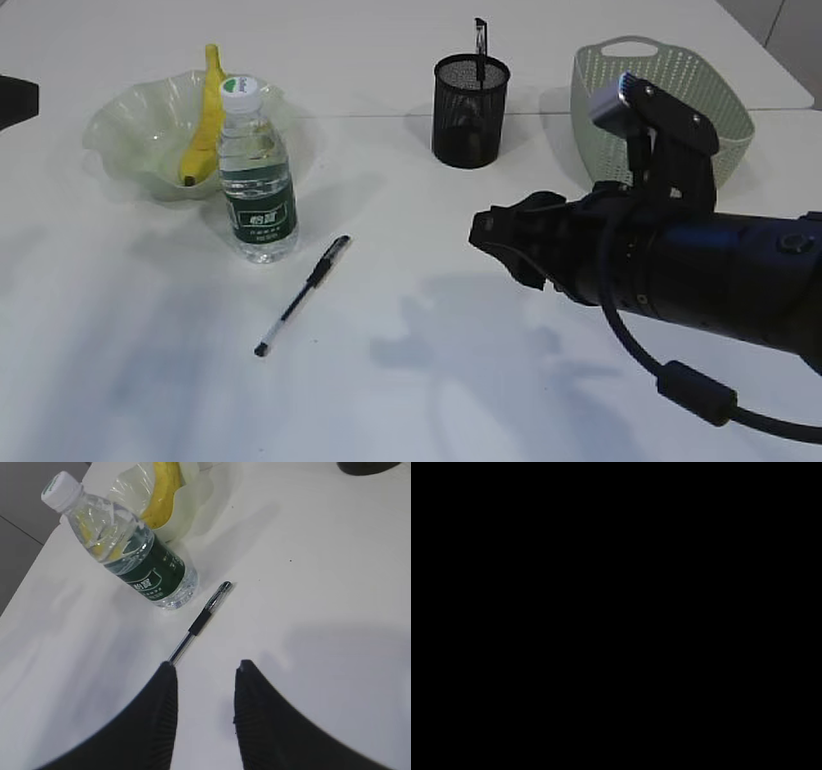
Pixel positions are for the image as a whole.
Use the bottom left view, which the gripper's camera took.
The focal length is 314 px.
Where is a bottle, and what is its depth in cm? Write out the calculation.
Pixel: (135, 552)
Opposite edges: (50, 482), (189, 599)
Apparent span = √((189 − 50)² + (599 − 482)²) = 182 px
Real span ≈ 17.9 cm
Depth = focal length × real span ÷ apparent span = 314 × 17.9 ÷ 182 = 30.9 cm
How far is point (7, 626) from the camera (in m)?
0.66
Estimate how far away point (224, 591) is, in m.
0.34
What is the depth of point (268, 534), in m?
0.35
